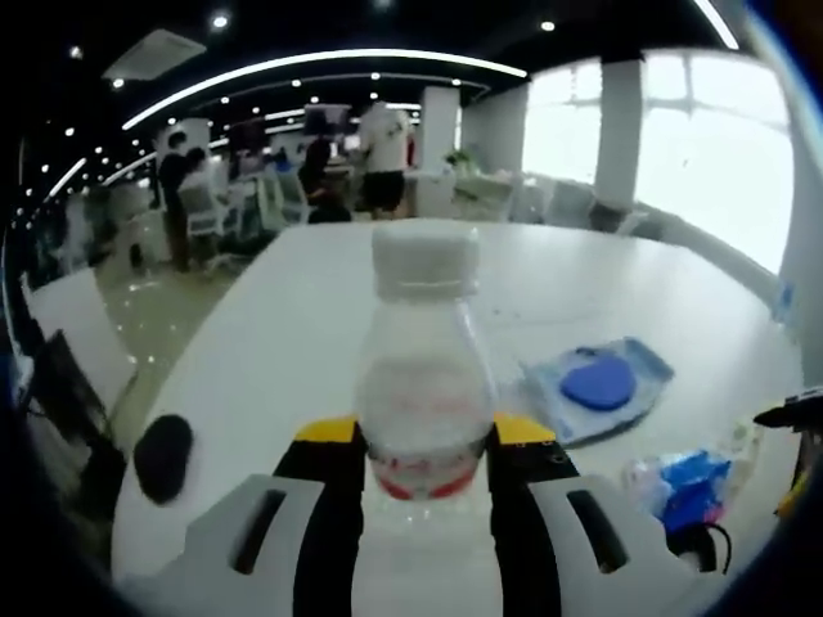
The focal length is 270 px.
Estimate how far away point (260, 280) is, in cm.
47.2
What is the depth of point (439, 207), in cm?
286.3
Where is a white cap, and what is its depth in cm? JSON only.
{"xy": [425, 257], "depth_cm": 6.7}
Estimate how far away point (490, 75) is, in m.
3.668
